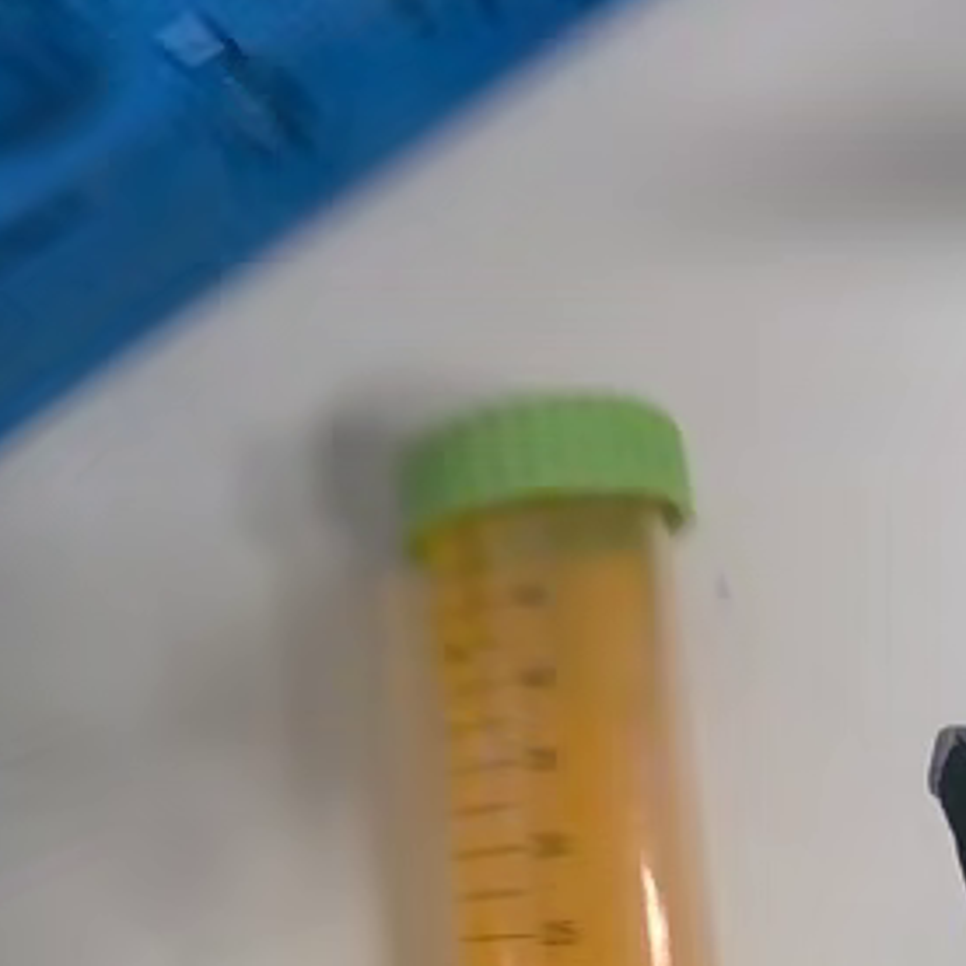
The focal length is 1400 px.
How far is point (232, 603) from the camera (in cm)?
18.4
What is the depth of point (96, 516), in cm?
18.7
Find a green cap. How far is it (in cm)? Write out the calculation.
Location: (530, 446)
Edge pixels: (405, 473), (684, 455)
Apparent size = √((684 - 405)² + (473 - 455)²) = 280 px
Actual size ≈ 3.4 cm
Distance from the camera = focal length × actual size / apparent size = 1400 × 3.4 / 280 = 17.0 cm
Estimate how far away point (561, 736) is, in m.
0.164
